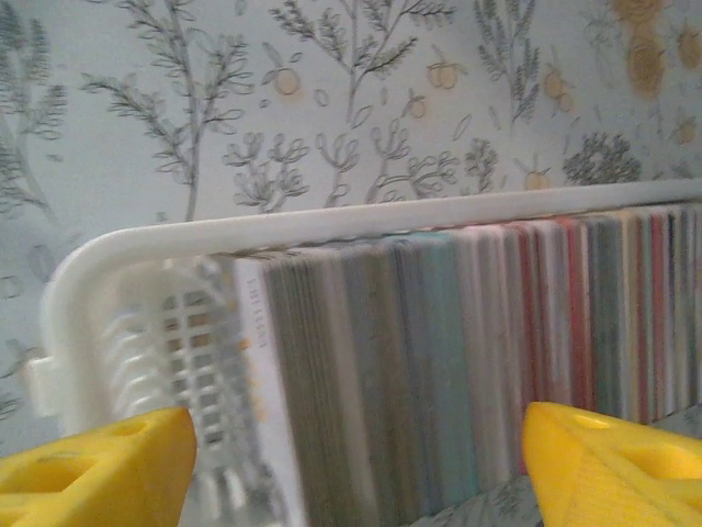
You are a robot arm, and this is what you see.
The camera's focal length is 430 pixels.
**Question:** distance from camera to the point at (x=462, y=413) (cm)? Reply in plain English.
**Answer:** It's roughly 12.8 centimeters from the lens.

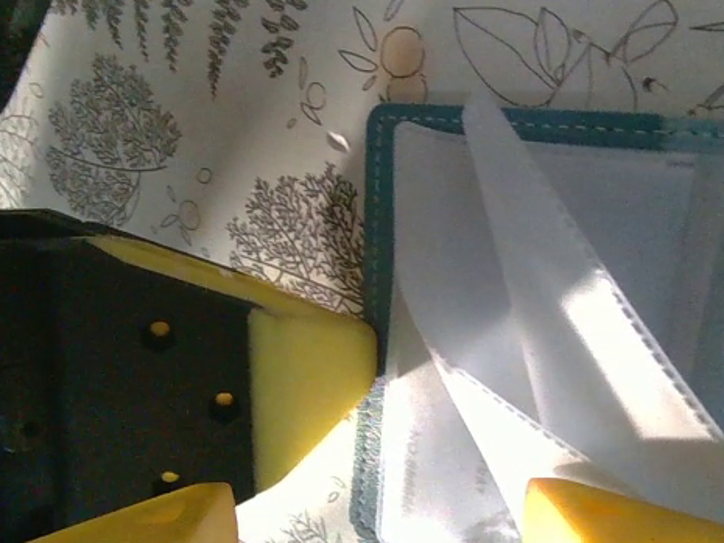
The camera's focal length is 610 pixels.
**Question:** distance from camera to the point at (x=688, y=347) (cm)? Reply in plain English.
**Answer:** It's roughly 9.8 centimeters from the lens.

